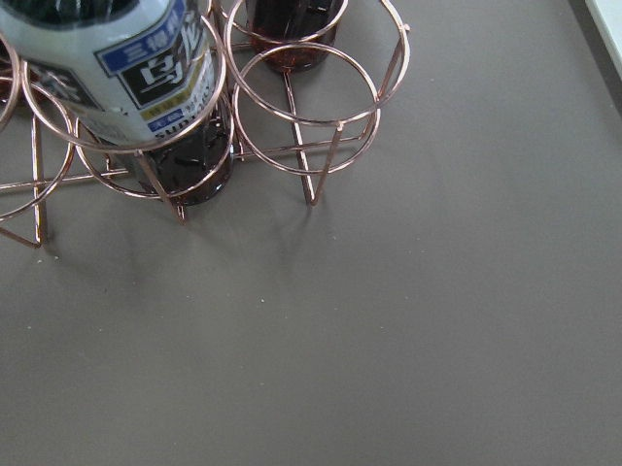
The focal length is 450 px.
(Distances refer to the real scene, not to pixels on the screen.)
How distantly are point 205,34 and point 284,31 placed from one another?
0.395 ft

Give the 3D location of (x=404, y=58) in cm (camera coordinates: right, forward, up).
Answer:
(4.5, 21.7, 8.5)

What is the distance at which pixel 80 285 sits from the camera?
0.285 m

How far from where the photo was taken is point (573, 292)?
31.9cm

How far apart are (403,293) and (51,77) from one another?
23.4 cm

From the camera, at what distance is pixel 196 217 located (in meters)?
0.304

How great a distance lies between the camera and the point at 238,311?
0.956 feet

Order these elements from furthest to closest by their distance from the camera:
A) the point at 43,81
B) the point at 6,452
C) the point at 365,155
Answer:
the point at 365,155 → the point at 6,452 → the point at 43,81

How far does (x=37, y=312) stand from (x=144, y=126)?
0.167 m

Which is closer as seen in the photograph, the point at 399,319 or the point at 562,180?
the point at 399,319

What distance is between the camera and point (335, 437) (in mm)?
278

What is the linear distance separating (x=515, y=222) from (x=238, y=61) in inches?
9.27

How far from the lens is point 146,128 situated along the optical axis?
18.3 cm

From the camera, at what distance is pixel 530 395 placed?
0.298 metres

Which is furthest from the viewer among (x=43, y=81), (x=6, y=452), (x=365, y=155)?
(x=365, y=155)

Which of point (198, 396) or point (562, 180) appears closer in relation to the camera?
point (198, 396)

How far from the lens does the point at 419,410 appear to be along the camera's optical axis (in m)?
0.288

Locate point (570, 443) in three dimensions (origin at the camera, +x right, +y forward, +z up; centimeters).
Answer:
(16.8, 29.2, -13.5)

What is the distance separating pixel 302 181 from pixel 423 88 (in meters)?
0.123

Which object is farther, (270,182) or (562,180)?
(562,180)

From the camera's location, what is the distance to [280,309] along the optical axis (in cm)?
29.5

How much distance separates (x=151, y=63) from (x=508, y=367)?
27.9 cm

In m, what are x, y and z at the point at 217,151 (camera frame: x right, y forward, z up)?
(-0.053, 0.253, 0.047)
